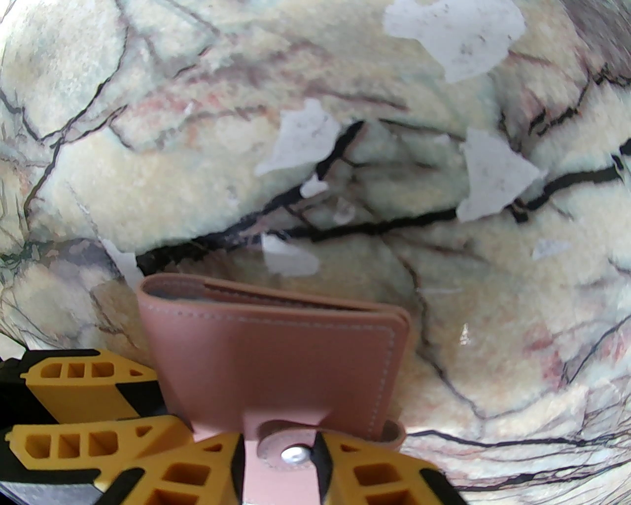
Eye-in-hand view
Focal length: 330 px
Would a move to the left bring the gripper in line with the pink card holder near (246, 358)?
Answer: yes
